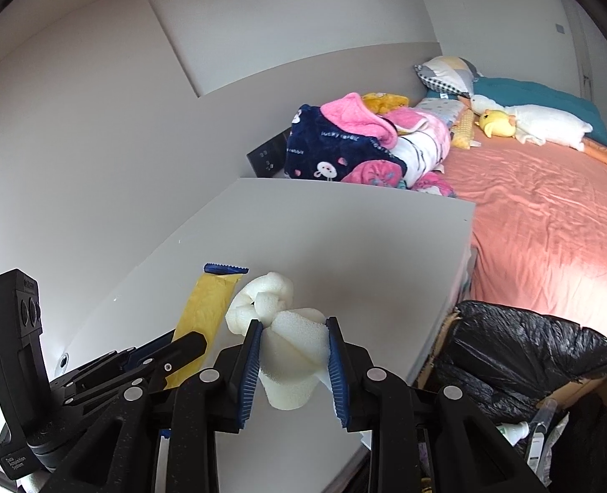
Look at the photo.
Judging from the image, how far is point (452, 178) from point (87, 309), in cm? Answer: My estimate is 108.0 cm.
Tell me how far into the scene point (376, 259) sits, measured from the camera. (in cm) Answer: About 25.6 cm from the camera.
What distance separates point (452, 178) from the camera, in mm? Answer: The camera is 753 mm from point (452, 178).
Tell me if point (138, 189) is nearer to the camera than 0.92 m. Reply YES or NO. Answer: YES.
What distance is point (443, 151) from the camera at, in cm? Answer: The camera is 75.2 cm from point (443, 151).
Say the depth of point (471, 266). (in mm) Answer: It's about 579 mm away.
